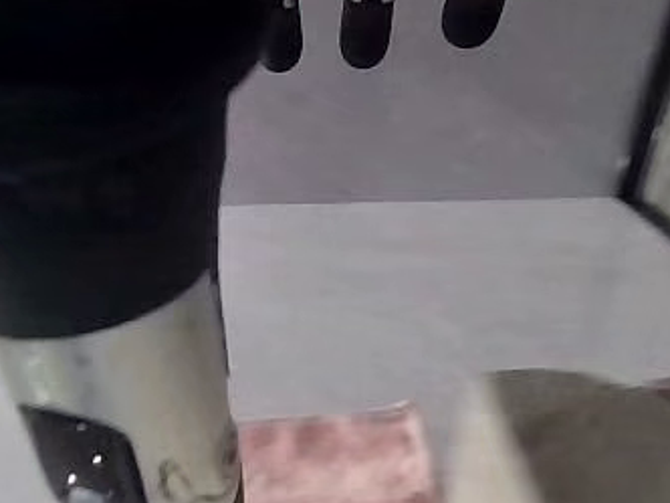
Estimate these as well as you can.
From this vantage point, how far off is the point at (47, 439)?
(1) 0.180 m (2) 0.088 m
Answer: 2
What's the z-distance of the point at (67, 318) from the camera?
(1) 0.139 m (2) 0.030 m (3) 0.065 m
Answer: 3
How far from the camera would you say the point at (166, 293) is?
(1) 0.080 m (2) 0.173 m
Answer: 1
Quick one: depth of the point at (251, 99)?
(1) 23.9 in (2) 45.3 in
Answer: 2
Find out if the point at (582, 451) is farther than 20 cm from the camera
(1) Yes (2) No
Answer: 2
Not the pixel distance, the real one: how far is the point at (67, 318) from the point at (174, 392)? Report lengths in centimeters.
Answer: 2.9 cm
